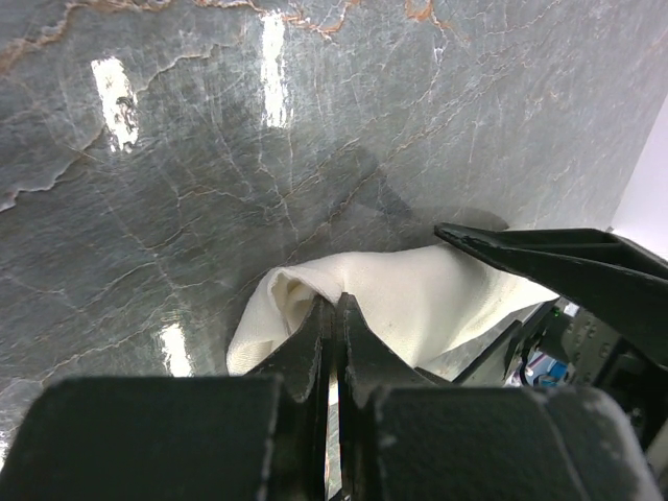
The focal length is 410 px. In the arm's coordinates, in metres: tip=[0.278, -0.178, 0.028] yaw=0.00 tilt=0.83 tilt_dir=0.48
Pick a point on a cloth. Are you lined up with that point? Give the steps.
Cloth: pixel (428, 300)
Going straight down, the gripper lands at: (295, 277)
Error right in the picture ≈ 0.048 m
Error up in the picture ≈ -0.019 m
Picture right, in the arm's axes = (cos(yaw), sin(yaw)) = (cos(0.00), sin(0.00)) = (1.000, 0.000)
Picture up, in the arm's axes = (-sin(yaw), cos(yaw)) = (0.000, 1.000)
Move = error right · picture right + error up · picture up = 0.048 · (1.000, 0.000) + (-0.019) · (0.000, 1.000) = (0.048, -0.019) m
Goal = tip + move = (0.278, -0.178) + (0.048, -0.019) = (0.326, -0.197) m
Distance to move = √(0.048² + (-0.019)²) = 0.052 m
Lined up (within 0.02 m)? 0.052 ≥ 0.02, so no
